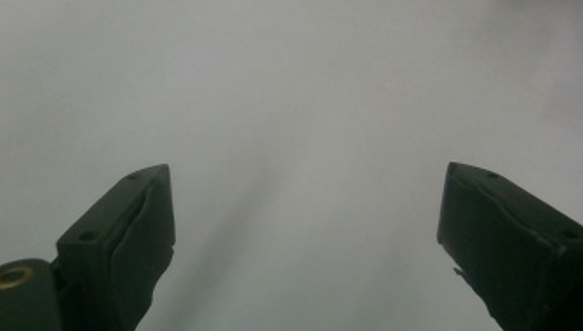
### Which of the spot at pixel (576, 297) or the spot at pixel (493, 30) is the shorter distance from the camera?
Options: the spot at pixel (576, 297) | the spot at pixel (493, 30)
the spot at pixel (576, 297)

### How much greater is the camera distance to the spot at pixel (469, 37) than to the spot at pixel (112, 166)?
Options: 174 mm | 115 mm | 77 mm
77 mm

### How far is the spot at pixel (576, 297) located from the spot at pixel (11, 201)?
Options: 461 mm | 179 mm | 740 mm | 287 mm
179 mm

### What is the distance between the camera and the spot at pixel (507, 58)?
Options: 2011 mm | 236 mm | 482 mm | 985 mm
236 mm

